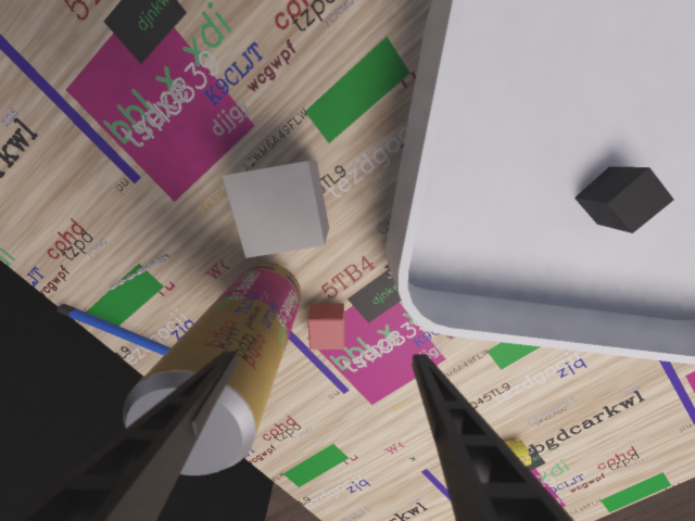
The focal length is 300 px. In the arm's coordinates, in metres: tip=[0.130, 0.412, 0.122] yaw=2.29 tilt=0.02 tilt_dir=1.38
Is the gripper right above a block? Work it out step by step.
Block: pixel (326, 327)
Spot straight below the gripper: (336, 258)
Offset right in the picture ≈ -0.007 m
Offset up in the picture ≈ -0.046 m
Picture right, in the arm's axes = (cos(yaw), sin(yaw)) = (cos(2.29), sin(2.29)) = (-0.659, 0.752)
Picture up, in the arm's axes = (-sin(yaw), cos(yaw)) = (-0.752, -0.659)
Move = offset right × picture right + offset up × picture up = -0.007 × (-0.659, 0.752) + (-0.046) × (-0.752, -0.659) = (0.039, 0.025) m
Target = tip + move = (0.130, 0.412) + (0.039, 0.025) = (0.169, 0.437) m
Distance to move = √(0.039² + 0.025²) = 0.046 m
Lined up (within 0.02 m)? 0.046 ≥ 0.02, so no
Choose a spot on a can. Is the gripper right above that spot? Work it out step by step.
Can: pixel (260, 346)
Spot straight below the gripper: (336, 258)
Offset right in the picture ≈ -0.033 m
Offset up in the picture ≈ -0.014 m
Picture right, in the arm's axes = (cos(yaw), sin(yaw)) = (cos(2.29), sin(2.29)) = (-0.659, 0.752)
Picture up, in the arm's axes = (-sin(yaw), cos(yaw)) = (-0.752, -0.659)
Move = offset right × picture right + offset up × picture up = -0.033 × (-0.659, 0.752) + (-0.014) × (-0.752, -0.659) = (0.032, -0.016) m
Target = tip + move = (0.130, 0.412) + (0.032, -0.016) = (0.162, 0.396) m
Distance to move = √(0.032² + (-0.016)²) = 0.036 m
Lined up (within 0.02 m)? 0.036 ≥ 0.02, so no
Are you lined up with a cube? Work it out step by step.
Cube: pixel (278, 208)
Spot straight below the gripper: (336, 258)
Offset right in the picture ≈ -0.031 m
Offset up in the picture ≈ 0.046 m
Picture right, in the arm's axes = (cos(yaw), sin(yaw)) = (cos(2.29), sin(2.29)) = (-0.659, 0.752)
Picture up, in the arm's axes = (-sin(yaw), cos(yaw)) = (-0.752, -0.659)
Move = offset right × picture right + offset up × picture up = -0.031 × (-0.659, 0.752) + 0.046 × (-0.752, -0.659) = (-0.014, -0.054) m
Target = tip + move = (0.130, 0.412) + (-0.014, -0.054) = (0.116, 0.358) m
Distance to move = √((-0.014)² + (-0.054)²) = 0.056 m
Lined up (within 0.02 m)? 0.056 ≥ 0.02, so no
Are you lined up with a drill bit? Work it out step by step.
Drill bit: pixel (140, 270)
Spot straight below the gripper: (336, 258)
Offset right in the picture ≈ -0.154 m
Offset up in the picture ≈ -0.011 m
Picture right, in the arm's axes = (cos(yaw), sin(yaw)) = (cos(2.29), sin(2.29)) = (-0.659, 0.752)
Picture up, in the arm's axes = (-sin(yaw), cos(yaw)) = (-0.752, -0.659)
Move = offset right × picture right + offset up × picture up = -0.154 × (-0.659, 0.752) + (-0.011) × (-0.752, -0.659) = (0.110, -0.109) m
Target = tip + move = (0.130, 0.412) + (0.110, -0.109) = (0.240, 0.303) m
Distance to move = √(0.110² + (-0.109)²) = 0.155 m
Lined up (within 0.02 m)? 0.155 ≥ 0.02, so no
